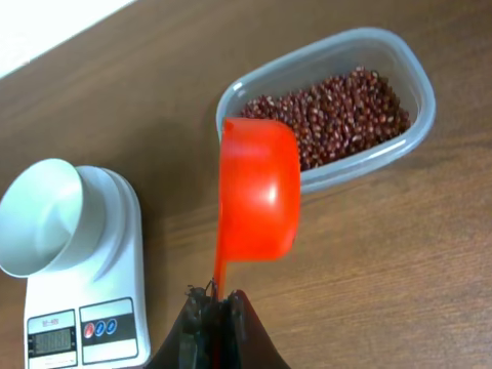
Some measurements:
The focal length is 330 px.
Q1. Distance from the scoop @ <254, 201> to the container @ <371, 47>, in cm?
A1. Just about 23.9 cm.

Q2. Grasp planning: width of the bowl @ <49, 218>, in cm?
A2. Around 11.9 cm across.

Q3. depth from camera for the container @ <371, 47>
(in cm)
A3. Close to 27.0 cm.

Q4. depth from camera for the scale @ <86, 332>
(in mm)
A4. Looks like 337 mm.

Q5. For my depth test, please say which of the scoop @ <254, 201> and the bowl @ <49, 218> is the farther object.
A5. That would be the bowl.

